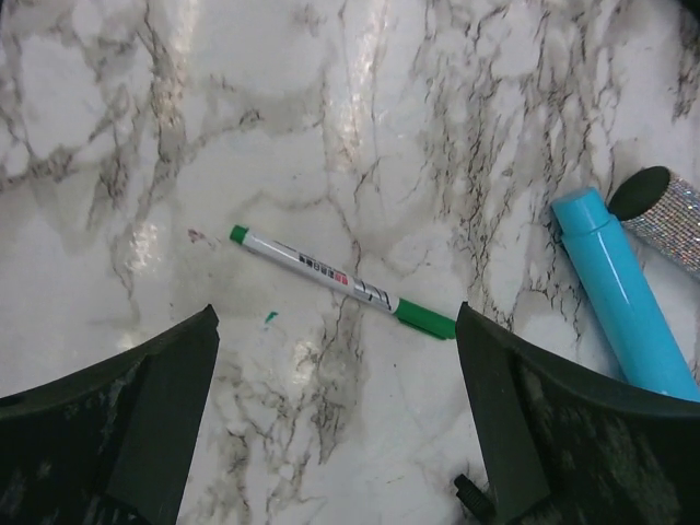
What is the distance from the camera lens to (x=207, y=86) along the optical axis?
0.731ft

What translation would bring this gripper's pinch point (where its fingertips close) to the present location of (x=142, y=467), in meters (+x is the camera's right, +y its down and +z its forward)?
(-0.042, 0.026, -0.053)

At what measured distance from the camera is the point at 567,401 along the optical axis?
0.242ft

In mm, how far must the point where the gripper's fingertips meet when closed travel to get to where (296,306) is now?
100

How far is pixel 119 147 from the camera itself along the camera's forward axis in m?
0.22

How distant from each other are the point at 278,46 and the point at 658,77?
0.23 metres

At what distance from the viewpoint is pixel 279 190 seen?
236 mm

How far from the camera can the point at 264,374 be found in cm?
24.7

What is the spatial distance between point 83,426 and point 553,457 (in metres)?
0.09

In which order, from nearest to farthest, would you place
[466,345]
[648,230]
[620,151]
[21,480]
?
1. [21,480]
2. [466,345]
3. [648,230]
4. [620,151]

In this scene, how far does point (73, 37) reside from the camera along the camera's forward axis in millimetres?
210

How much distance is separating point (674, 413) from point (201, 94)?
0.763ft

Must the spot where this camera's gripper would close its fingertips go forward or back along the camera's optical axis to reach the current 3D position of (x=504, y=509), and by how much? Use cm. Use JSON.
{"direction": "back", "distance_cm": 4.4}

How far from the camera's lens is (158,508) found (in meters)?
0.10

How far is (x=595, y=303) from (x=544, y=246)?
0.04 meters

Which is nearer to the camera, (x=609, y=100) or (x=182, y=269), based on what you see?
(x=182, y=269)

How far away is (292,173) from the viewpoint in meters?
0.23

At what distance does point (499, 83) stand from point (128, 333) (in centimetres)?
25.2

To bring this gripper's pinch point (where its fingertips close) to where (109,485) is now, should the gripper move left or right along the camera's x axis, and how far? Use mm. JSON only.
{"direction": "left", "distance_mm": 42}

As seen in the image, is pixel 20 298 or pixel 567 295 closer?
pixel 20 298

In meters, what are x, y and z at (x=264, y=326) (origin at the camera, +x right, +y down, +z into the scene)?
(-0.050, 0.035, 0.243)

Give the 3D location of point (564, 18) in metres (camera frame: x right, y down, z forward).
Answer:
(0.125, -0.145, 0.250)

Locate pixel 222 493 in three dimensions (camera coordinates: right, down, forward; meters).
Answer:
(-0.077, 0.135, 0.252)

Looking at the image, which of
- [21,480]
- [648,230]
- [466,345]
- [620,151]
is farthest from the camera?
[620,151]

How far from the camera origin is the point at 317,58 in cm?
23.0

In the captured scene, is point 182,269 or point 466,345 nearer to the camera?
point 466,345

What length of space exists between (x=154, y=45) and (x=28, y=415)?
209 millimetres
